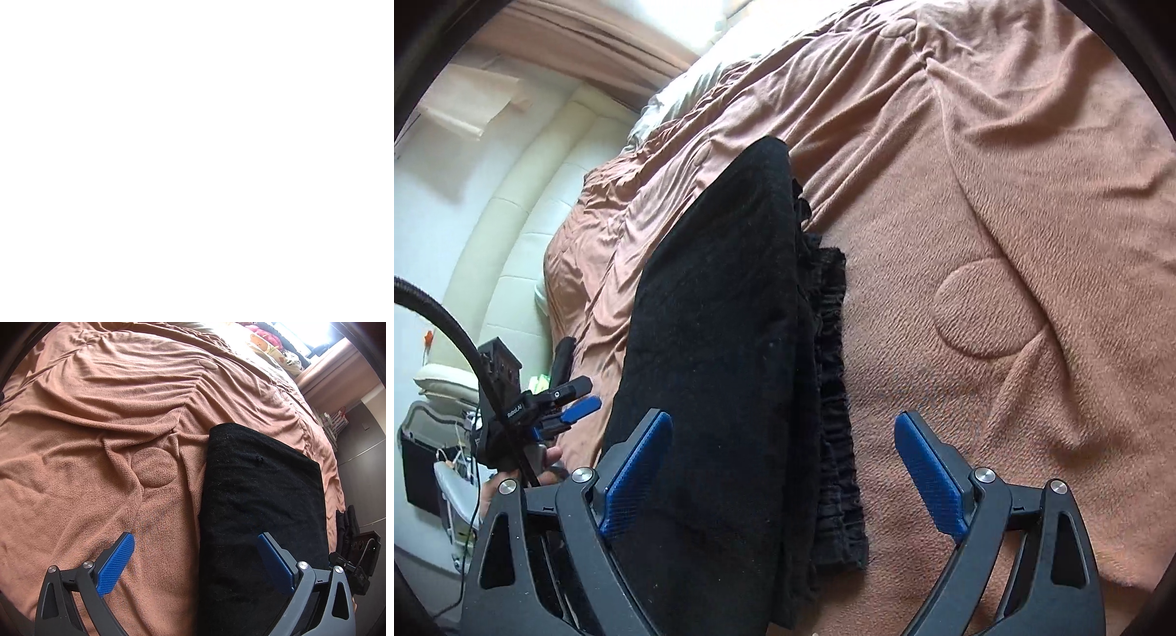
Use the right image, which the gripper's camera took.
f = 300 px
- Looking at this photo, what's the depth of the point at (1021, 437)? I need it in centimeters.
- ~10.0 cm.
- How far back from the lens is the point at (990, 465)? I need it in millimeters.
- ~104 mm.
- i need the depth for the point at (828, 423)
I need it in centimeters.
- ~15.9 cm.
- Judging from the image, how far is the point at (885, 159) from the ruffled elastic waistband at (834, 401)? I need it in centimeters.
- ~18.1 cm.
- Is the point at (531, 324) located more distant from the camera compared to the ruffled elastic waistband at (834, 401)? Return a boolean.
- True
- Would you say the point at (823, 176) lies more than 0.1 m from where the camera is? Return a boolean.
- True
